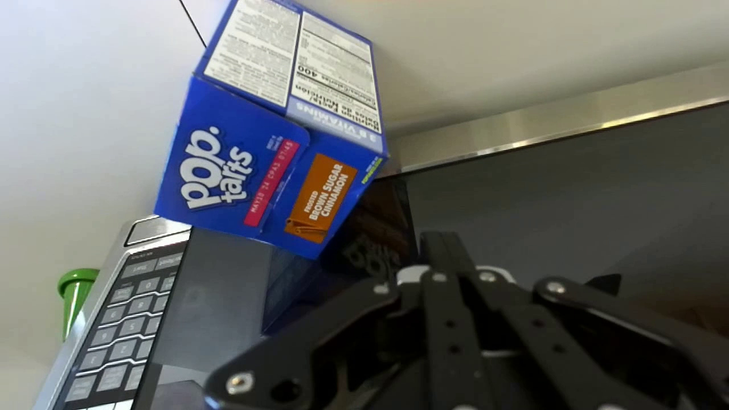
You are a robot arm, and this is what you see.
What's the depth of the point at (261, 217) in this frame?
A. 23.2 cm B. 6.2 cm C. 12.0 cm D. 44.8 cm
A

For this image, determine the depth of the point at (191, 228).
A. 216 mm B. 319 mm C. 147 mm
B

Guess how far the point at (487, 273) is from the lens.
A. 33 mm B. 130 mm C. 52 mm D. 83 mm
B

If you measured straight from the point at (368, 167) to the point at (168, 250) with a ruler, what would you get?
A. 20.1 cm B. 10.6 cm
A

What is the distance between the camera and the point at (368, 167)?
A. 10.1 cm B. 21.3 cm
B

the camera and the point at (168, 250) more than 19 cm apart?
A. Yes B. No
A

